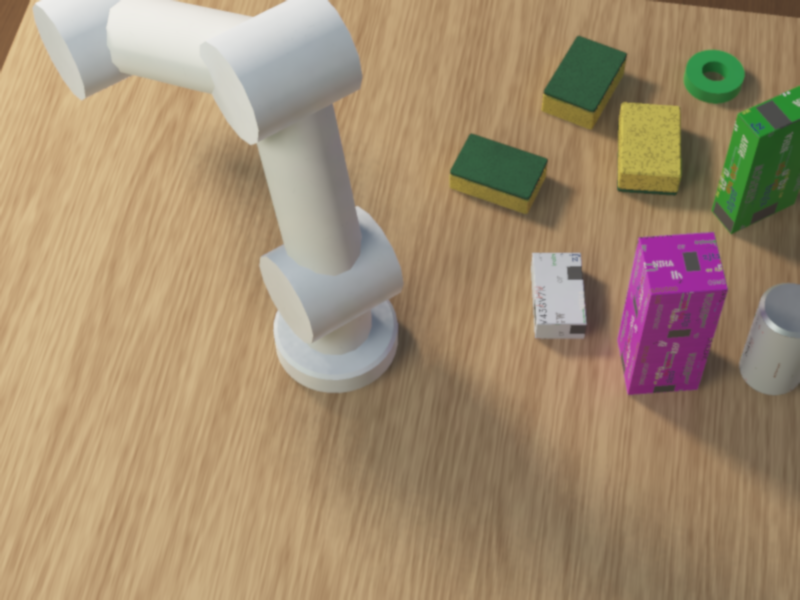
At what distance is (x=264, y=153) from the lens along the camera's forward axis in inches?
55.08

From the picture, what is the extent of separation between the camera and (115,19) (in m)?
1.418

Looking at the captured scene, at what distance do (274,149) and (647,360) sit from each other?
449mm

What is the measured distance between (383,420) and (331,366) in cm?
7.9

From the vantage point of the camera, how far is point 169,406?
160.8 cm

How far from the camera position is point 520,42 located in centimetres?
188.9

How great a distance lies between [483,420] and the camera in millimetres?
1596

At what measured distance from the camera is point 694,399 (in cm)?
160.7

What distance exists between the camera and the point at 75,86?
146.7 cm

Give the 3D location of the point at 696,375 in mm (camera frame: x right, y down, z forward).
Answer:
(308, 79, 1587)

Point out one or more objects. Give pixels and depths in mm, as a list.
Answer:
- box (558, 296): 1644 mm
- sponge (498, 173): 1735 mm

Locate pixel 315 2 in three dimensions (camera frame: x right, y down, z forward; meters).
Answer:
(-0.074, -0.260, 1.335)

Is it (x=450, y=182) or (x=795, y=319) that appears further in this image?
(x=450, y=182)

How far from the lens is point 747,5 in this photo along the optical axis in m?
2.815

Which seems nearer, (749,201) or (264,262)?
(264,262)

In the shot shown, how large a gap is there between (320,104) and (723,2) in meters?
1.657

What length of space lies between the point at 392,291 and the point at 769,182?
450 millimetres

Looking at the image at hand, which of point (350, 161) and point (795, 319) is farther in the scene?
point (350, 161)
